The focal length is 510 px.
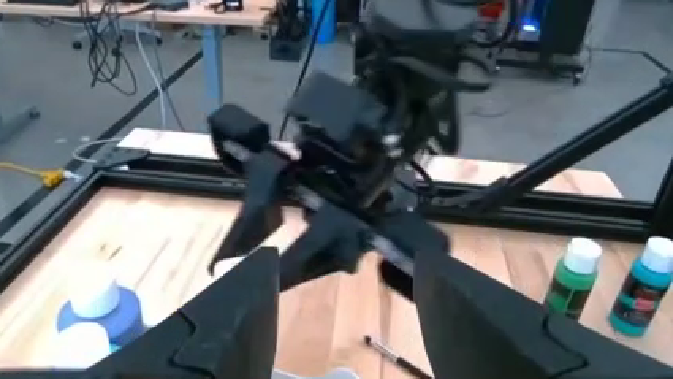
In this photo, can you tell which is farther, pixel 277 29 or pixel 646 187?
pixel 646 187

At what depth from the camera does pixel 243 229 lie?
1.069ft

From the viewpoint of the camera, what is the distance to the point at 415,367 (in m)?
0.462

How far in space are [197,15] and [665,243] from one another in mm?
1727

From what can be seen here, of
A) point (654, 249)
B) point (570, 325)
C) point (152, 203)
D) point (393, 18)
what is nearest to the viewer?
point (570, 325)

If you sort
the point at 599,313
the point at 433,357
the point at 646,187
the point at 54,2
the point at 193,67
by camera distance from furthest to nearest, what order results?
the point at 193,67, the point at 646,187, the point at 54,2, the point at 599,313, the point at 433,357

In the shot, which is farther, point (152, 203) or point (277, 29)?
point (277, 29)

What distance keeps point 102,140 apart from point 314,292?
7.892 feet

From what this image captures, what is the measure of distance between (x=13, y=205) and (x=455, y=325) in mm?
2419

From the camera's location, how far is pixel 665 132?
304.4cm

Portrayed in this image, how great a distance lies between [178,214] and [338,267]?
0.361 m

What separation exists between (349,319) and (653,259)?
0.924 ft

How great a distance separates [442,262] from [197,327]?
48 mm

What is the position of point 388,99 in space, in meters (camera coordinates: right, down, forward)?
(0.033, -0.059, 0.337)

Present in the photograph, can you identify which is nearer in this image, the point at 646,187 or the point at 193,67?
the point at 646,187

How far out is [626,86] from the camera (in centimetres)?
375.0

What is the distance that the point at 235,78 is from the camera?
3360 millimetres

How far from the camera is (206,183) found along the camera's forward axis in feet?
2.219

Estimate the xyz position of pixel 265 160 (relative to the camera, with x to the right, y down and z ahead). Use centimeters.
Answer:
(-4.8, -1.9, 33.8)

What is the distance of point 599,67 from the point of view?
4.062 meters

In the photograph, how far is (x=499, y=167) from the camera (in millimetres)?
790

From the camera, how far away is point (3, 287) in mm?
500

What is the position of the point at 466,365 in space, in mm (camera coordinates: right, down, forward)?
(20, 28, 83)
